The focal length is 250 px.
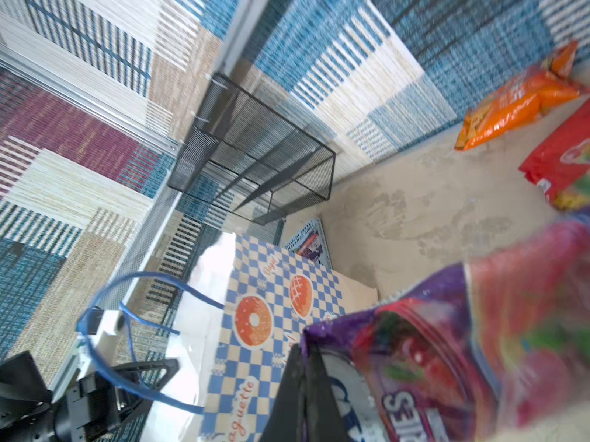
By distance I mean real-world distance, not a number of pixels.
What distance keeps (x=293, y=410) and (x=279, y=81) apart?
0.539 metres

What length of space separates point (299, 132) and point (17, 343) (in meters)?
0.740

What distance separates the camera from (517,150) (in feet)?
1.107

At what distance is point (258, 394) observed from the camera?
22.3 centimetres

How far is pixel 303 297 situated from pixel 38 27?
738 millimetres

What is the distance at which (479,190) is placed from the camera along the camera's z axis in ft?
1.180

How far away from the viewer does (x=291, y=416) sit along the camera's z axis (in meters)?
0.063

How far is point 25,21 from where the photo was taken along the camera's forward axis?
520mm

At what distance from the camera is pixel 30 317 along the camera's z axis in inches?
22.46

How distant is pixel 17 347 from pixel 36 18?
63.3 cm

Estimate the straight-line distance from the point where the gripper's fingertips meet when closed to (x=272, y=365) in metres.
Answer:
0.171

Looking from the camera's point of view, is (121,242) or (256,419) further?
(121,242)

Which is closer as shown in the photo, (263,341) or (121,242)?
(263,341)

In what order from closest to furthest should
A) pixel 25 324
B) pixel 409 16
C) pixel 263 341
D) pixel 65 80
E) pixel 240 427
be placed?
1. pixel 240 427
2. pixel 263 341
3. pixel 409 16
4. pixel 25 324
5. pixel 65 80

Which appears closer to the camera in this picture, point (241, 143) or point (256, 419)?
point (256, 419)

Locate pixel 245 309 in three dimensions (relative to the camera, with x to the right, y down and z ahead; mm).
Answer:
(-49, 83, 253)

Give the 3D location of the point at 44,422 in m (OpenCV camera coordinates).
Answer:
(-0.298, 0.225, 0.310)

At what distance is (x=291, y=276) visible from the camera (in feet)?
1.033

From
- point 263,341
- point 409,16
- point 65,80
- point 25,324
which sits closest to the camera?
point 263,341

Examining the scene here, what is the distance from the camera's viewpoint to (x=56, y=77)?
2.141ft

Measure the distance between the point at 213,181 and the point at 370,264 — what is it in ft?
2.001

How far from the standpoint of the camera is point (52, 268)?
60.5cm

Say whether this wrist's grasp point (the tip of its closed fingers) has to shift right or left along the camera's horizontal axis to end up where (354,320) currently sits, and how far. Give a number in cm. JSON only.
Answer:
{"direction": "right", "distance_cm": 2.1}

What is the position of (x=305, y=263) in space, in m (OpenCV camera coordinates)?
(0.015, 0.055, 0.345)

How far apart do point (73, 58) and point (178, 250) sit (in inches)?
19.24

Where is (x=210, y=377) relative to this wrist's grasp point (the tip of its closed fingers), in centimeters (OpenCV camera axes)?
(-7.1, 7.0, 11.2)

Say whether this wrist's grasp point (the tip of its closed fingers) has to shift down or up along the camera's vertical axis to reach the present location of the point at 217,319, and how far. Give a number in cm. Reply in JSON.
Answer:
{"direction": "down", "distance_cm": 3.8}
